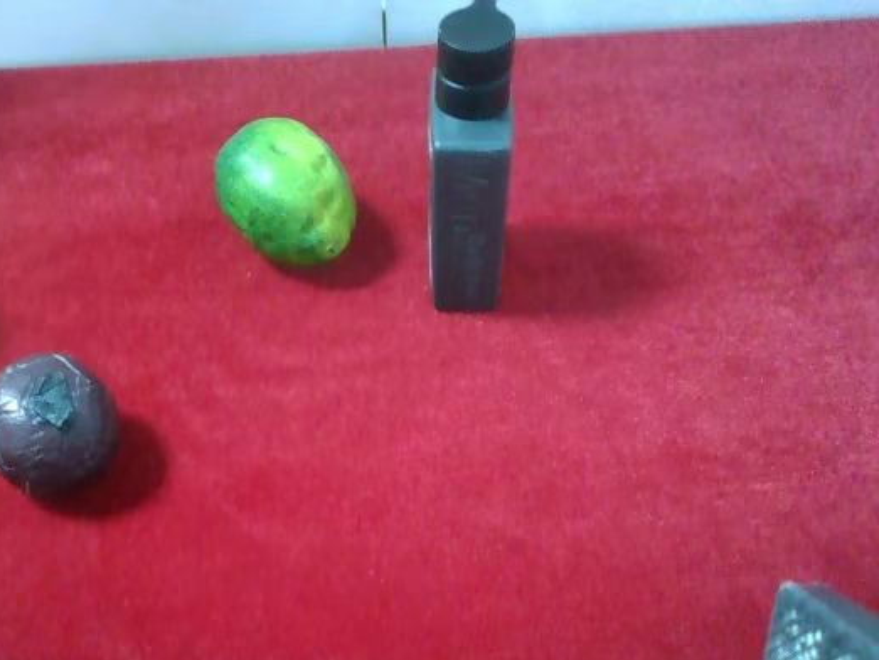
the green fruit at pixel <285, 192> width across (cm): 8
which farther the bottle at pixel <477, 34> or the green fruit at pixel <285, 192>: green fruit
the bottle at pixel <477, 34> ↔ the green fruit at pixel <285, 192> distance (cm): 12
